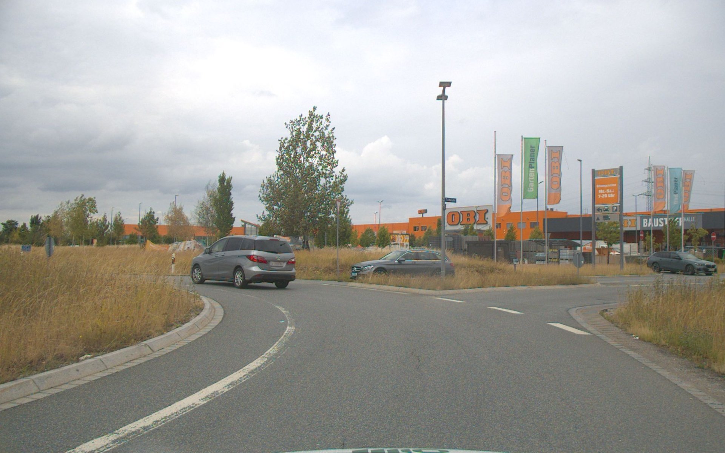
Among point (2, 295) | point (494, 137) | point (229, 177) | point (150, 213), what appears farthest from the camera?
point (150, 213)

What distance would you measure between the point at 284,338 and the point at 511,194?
36.6 m

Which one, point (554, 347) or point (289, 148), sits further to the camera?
point (289, 148)

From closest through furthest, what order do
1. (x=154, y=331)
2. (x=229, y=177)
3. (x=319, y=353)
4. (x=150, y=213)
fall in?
1. (x=319, y=353)
2. (x=154, y=331)
3. (x=229, y=177)
4. (x=150, y=213)

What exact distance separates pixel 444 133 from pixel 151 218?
5341 cm

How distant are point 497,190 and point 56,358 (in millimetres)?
39618

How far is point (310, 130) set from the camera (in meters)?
44.0

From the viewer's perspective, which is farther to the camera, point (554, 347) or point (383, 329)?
point (383, 329)

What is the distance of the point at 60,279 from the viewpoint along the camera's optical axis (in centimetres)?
1143

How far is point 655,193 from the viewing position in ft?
199

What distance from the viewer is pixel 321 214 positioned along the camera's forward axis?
149ft

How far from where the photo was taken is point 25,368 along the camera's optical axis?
622cm

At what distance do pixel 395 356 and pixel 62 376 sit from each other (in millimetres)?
3960

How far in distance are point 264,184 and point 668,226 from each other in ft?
153

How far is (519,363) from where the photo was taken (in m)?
7.74

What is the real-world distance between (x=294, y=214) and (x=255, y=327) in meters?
34.1

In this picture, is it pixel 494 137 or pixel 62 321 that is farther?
pixel 494 137

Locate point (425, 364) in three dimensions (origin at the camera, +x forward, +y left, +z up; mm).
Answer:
(7485, -698, -1659)

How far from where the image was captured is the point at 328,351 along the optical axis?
823 centimetres

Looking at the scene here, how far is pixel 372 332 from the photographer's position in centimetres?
999

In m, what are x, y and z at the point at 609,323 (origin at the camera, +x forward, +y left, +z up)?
(11.98, -4.74, -1.89)

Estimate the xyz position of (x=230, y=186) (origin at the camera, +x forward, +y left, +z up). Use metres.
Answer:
(50.96, 11.56, 2.92)

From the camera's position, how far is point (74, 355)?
6815 mm
